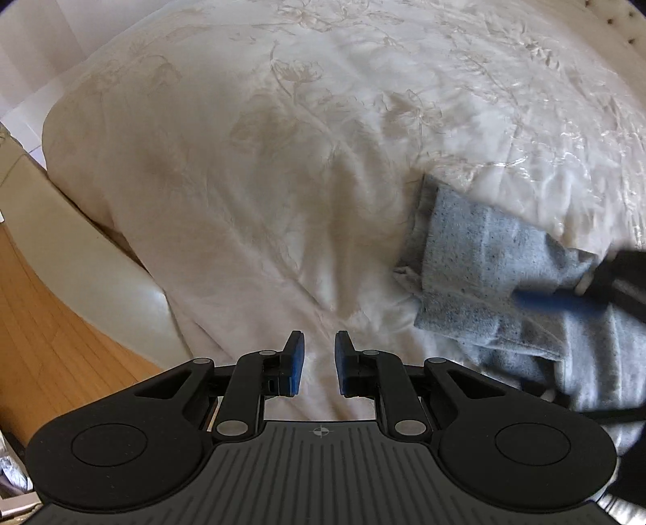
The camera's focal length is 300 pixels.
**Question:** how far the grey speckled pants at (493, 283) from the white bedspread at (282, 161)
**Answer:** 19.6 cm

**Question:** how far the spot at (534, 339) from the spot at (268, 427)
**Answer:** 22.6 cm

**Question:** how far the spot at (526, 207) from the spot at (421, 237)
**Answer:** 14.0 cm

**Question:** how far the spot at (197, 191) from the spot at (229, 198)
**Answer:** 2.7 cm

**Question:** Estimate the distance from the camera to the spot at (197, 191).
**Answer:** 21.8 cm

**Question:** please estimate depth for the white bedspread at (282, 161)
**Answer:** 23.5 cm

**Question:** Give the depth of the grey speckled pants at (493, 283) relative to the camera.
**Answer:** 21.7 cm

**Question:** What distance separates the spot at (268, 427) from the camera?
**Answer:** 6.1 cm

